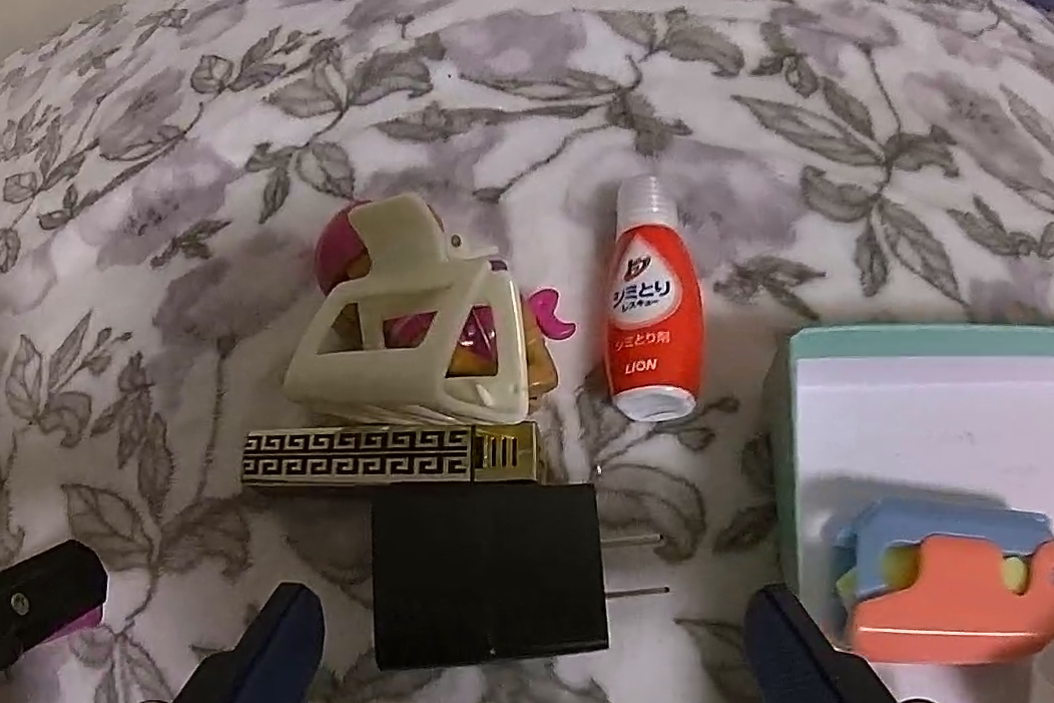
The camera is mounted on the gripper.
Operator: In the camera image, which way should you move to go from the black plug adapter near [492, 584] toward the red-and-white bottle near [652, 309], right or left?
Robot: Right
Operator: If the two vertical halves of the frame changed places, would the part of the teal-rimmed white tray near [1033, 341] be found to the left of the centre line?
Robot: Yes
